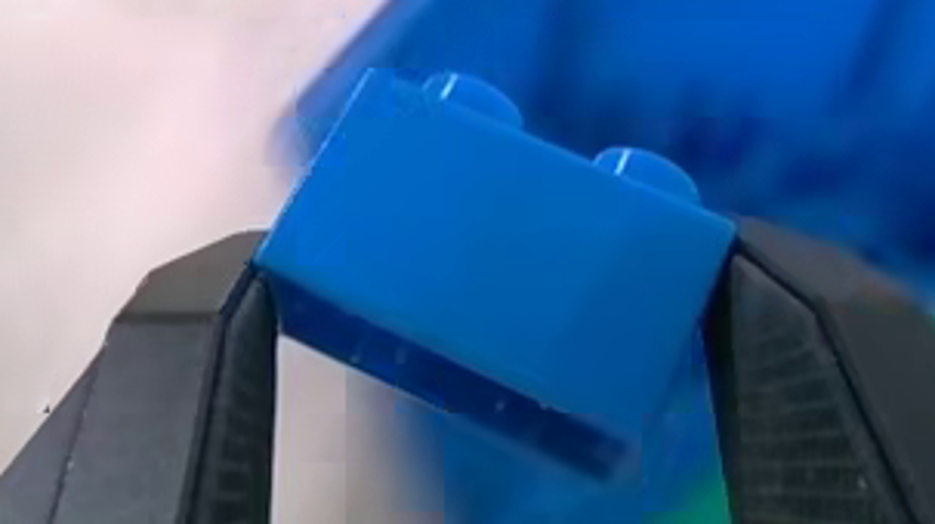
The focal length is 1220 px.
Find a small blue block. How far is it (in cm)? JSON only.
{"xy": [492, 263], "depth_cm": 9.4}
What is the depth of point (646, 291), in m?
0.093
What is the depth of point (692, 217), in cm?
9.5
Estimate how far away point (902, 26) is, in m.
0.285
